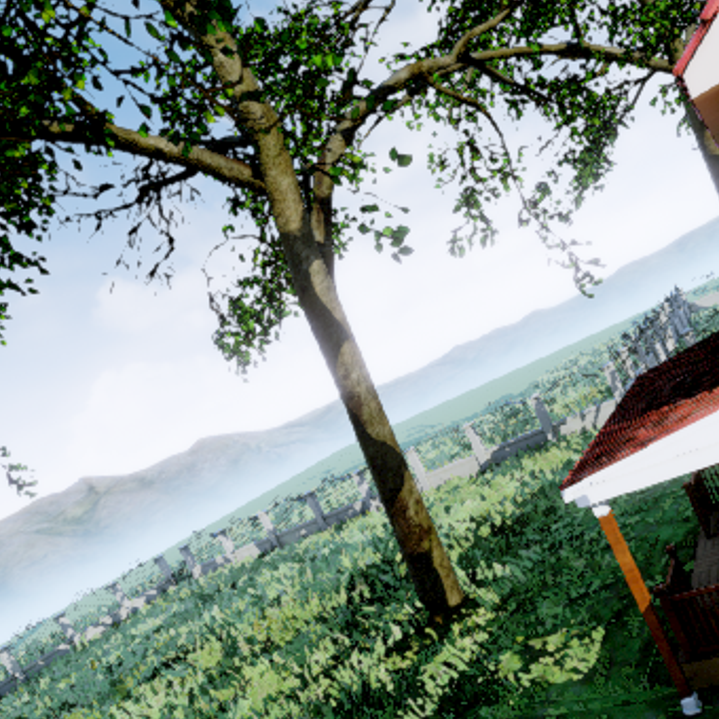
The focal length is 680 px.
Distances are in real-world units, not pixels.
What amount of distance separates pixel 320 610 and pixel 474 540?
4.82m

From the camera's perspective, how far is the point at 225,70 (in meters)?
14.4

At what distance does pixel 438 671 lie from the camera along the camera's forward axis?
10.8 meters

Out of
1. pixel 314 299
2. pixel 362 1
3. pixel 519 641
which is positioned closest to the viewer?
pixel 519 641

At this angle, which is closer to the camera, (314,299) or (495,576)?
(314,299)

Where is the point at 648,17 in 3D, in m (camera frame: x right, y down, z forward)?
(7.93, -9.07, 19.00)

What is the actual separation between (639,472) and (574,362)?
5120cm

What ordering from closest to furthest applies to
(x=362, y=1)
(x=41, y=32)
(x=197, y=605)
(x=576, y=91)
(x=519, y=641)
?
(x=41, y=32)
(x=519, y=641)
(x=576, y=91)
(x=197, y=605)
(x=362, y=1)

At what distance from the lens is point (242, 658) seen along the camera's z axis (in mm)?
16860

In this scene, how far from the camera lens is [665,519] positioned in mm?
13255

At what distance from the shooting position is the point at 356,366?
1384 centimetres

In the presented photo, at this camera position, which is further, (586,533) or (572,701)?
(586,533)

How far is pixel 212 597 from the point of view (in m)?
30.3

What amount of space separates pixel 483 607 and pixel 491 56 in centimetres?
2436

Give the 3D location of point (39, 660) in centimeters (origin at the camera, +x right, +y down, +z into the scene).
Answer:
(-1499, 1453, 3308)

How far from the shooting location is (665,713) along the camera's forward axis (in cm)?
723

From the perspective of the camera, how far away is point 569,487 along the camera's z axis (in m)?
7.24

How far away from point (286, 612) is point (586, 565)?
10.3m

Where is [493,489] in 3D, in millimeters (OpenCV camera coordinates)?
(4904, 4748, 23620)

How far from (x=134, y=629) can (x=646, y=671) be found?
27234 millimetres

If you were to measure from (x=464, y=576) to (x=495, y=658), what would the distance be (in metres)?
4.84

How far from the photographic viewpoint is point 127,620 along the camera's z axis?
117 feet

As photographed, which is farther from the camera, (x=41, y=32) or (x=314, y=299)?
(x=314, y=299)
